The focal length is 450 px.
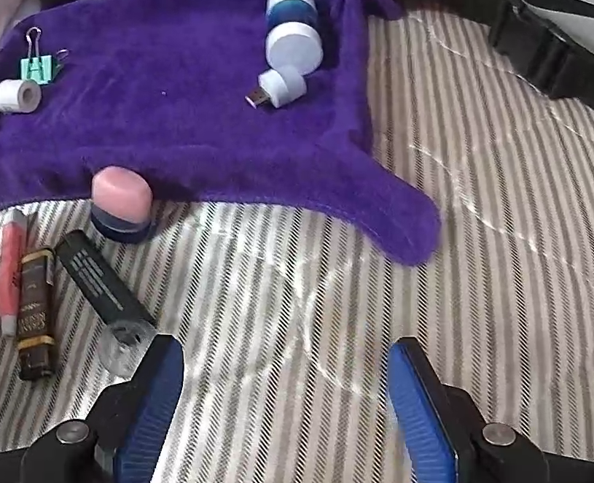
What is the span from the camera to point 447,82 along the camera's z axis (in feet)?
0.907

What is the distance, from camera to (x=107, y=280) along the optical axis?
0.704 feet

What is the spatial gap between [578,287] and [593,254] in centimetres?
2.4

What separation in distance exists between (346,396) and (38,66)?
360 mm

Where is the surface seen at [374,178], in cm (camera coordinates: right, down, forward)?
(3.5, -2.8, 19.9)

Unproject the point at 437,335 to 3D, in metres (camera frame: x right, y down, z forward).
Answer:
(0.063, 0.042, 0.191)

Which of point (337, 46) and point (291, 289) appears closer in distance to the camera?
point (291, 289)

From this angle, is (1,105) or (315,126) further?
(1,105)

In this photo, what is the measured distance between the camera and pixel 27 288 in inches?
8.62

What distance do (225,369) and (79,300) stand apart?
9.5 centimetres

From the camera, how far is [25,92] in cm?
30.4

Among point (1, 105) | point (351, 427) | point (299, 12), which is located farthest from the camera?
point (1, 105)

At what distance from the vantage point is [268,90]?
0.258 metres

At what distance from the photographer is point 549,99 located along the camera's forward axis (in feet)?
0.856

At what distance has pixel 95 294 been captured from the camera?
0.693 ft

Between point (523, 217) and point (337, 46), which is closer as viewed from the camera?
point (523, 217)

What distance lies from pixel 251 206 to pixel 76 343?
0.119 meters

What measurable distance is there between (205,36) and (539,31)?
0.825ft

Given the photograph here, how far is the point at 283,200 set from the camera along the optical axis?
0.231 m

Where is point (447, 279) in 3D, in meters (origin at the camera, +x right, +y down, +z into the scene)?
(0.071, 0.018, 0.204)

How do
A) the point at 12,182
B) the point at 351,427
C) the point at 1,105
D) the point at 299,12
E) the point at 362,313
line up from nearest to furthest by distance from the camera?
the point at 351,427
the point at 362,313
the point at 12,182
the point at 299,12
the point at 1,105

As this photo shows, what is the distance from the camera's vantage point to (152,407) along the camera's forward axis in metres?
0.086

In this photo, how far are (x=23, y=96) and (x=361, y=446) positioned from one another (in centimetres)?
34.7
